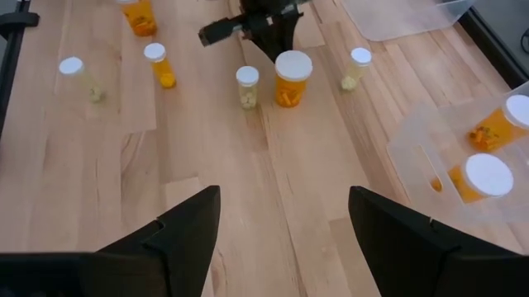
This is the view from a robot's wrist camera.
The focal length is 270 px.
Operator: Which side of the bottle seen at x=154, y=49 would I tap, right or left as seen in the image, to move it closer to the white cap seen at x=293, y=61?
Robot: Left
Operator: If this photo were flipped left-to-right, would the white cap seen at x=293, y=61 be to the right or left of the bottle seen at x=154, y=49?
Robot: Left
